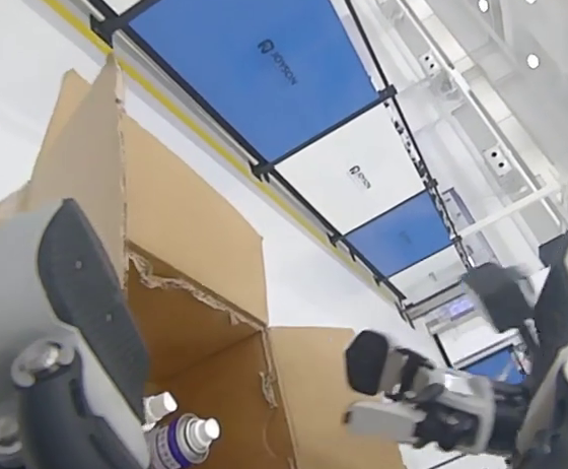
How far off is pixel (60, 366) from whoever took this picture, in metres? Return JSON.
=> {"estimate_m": 0.08}
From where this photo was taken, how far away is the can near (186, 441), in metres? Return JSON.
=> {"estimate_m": 0.44}
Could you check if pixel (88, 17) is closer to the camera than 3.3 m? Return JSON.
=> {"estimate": true}
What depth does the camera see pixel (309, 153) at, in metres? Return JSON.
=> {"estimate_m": 3.47}
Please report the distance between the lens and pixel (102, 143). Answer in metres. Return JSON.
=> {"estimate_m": 0.24}
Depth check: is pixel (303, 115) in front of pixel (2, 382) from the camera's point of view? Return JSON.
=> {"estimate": false}
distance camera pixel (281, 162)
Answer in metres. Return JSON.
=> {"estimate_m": 3.49}
